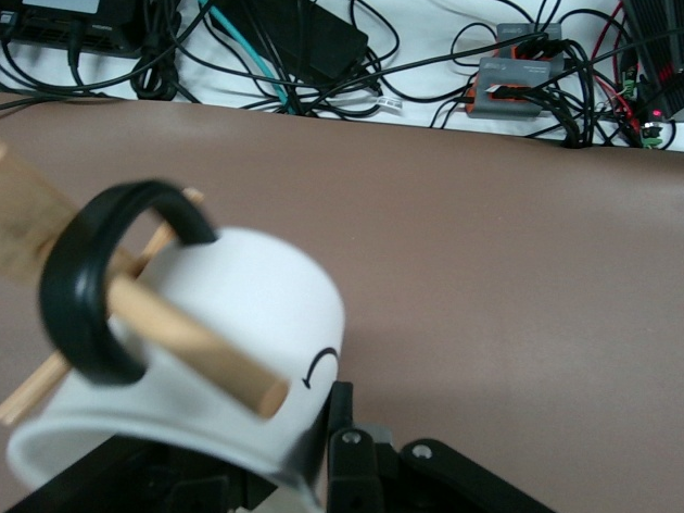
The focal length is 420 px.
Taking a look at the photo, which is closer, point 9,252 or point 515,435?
point 9,252

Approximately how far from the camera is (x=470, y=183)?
1.652ft

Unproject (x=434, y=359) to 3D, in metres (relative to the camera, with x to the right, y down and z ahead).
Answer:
(0.097, 0.107, 0.436)

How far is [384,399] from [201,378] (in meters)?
0.344

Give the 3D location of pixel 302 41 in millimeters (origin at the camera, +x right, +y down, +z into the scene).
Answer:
(-45, -245, 482)

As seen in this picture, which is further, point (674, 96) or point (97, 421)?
point (674, 96)

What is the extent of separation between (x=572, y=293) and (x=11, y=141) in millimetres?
634

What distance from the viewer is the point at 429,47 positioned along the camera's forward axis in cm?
55.7

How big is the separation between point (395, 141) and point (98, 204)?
1.445 ft

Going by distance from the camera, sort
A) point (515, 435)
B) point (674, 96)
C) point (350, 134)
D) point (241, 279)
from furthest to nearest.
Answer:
point (674, 96)
point (350, 134)
point (515, 435)
point (241, 279)

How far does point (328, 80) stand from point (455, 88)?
0.558ft

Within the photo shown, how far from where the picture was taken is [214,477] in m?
0.097

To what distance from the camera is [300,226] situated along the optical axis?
45.9 centimetres

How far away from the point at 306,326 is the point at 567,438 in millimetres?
416

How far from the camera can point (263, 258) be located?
144mm

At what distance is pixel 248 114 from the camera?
48.7 centimetres

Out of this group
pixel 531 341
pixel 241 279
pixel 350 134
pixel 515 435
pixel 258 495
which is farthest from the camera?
pixel 350 134

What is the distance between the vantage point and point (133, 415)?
0.101 meters

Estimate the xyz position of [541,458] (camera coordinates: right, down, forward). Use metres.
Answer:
(0.203, 0.205, 0.420)

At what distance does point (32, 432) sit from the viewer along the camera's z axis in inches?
4.35

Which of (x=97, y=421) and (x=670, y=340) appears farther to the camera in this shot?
(x=670, y=340)

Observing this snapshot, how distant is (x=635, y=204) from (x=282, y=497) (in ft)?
1.909

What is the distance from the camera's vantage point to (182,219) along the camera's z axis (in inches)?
5.11
